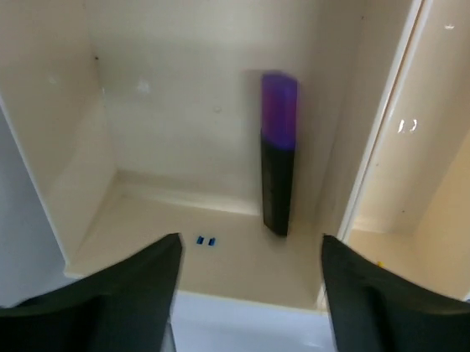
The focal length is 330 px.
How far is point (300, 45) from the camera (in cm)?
16.8
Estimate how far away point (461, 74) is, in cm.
16.8
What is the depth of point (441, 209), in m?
0.205
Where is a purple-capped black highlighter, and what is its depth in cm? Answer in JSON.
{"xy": [279, 87], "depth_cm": 17.3}
